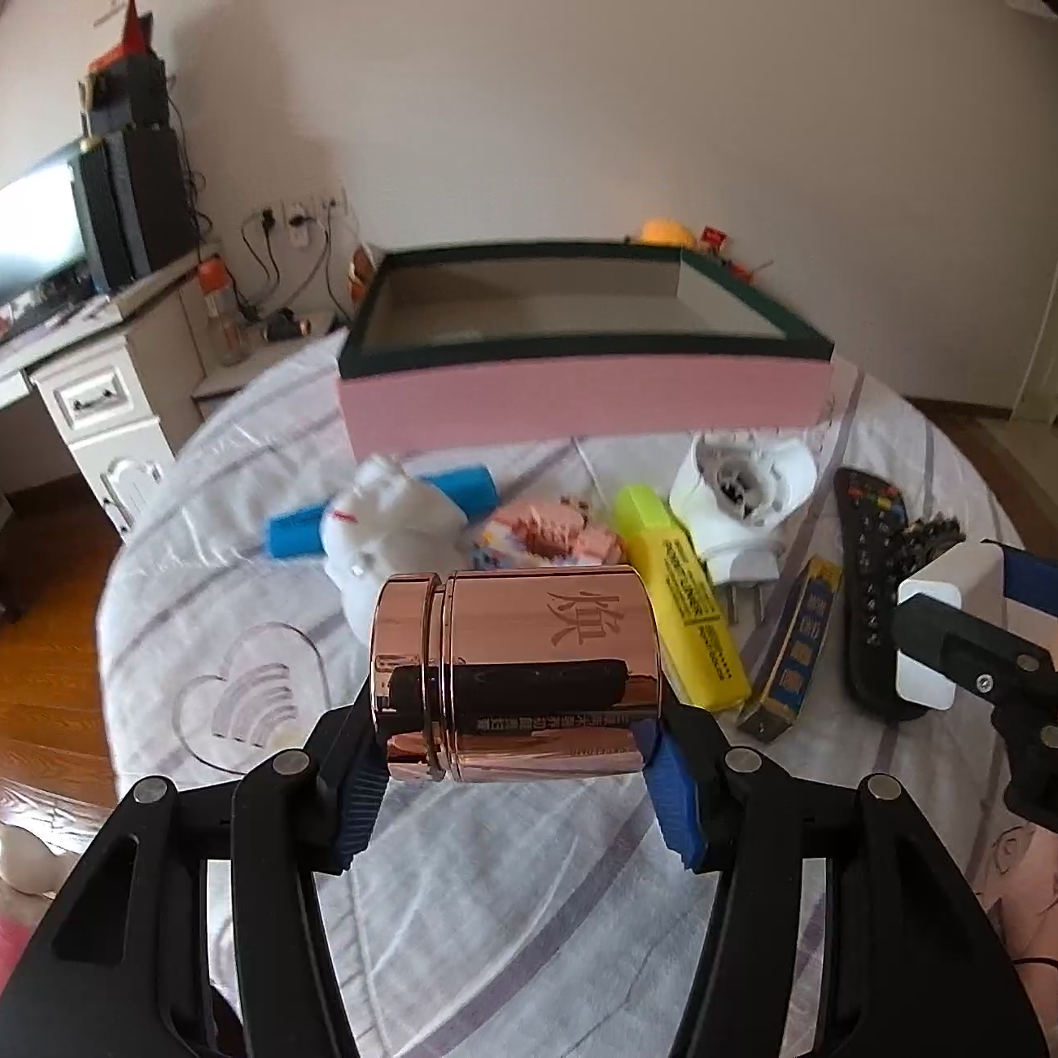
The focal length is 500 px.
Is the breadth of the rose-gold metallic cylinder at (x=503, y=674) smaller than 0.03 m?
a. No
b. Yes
a.

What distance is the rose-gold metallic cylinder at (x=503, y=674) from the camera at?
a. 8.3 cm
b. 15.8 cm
a.

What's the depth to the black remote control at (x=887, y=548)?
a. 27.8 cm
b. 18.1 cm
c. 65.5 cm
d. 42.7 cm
b.

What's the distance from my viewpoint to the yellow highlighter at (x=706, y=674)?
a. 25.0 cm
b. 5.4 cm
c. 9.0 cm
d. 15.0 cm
d.

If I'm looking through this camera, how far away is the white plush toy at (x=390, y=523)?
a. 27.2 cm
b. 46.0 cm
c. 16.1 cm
c.

